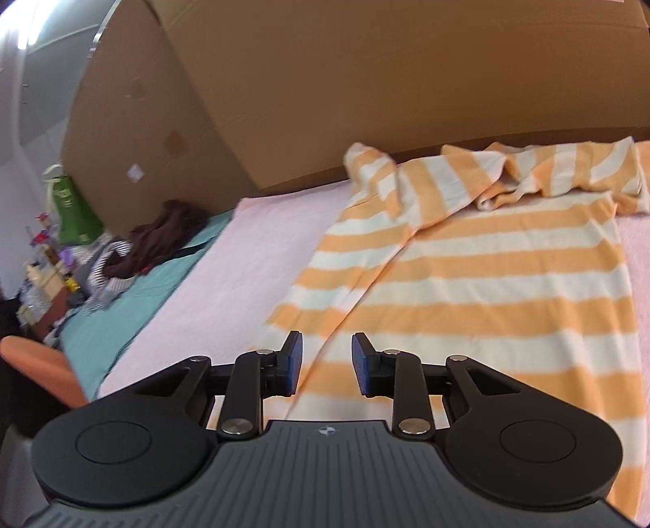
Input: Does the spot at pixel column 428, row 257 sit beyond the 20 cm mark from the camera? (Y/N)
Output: Y
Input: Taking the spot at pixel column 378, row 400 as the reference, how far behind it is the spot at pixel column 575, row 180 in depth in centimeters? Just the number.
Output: 3.7
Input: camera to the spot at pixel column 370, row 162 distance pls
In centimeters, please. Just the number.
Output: 36.8
